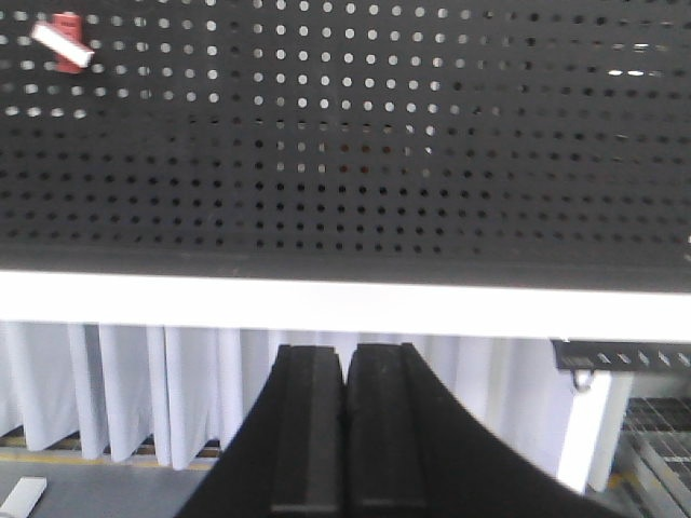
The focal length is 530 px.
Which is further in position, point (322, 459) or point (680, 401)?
point (680, 401)

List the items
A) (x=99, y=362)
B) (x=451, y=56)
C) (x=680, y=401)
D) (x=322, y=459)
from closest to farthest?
(x=322, y=459), (x=451, y=56), (x=99, y=362), (x=680, y=401)

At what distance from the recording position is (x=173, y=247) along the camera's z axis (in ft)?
1.40

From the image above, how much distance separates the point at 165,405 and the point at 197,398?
7.3 cm

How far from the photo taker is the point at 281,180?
410 mm

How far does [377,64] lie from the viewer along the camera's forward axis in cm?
38.1

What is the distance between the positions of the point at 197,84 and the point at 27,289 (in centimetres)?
21.3

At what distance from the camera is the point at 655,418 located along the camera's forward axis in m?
1.41

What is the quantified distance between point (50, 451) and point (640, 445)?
147.0cm

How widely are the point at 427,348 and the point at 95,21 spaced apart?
1.03 metres

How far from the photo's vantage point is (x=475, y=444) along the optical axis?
79mm

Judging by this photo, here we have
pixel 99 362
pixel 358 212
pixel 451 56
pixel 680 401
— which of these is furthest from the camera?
pixel 680 401

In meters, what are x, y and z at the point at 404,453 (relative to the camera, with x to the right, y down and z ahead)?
(0.009, 0.032, 0.080)

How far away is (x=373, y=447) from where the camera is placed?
81mm

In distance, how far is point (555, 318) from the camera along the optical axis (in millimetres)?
437

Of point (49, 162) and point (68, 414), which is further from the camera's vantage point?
point (68, 414)

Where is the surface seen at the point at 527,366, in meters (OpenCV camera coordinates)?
(0.440, 0.299, 1.287)

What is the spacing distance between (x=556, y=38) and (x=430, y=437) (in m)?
0.37

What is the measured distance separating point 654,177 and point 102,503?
1336 mm

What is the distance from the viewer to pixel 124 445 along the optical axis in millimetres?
1332

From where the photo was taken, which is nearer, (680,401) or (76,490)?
(76,490)

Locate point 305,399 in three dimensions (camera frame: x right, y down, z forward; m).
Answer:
(-0.007, 0.028, 0.094)

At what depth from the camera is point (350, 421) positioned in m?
0.09
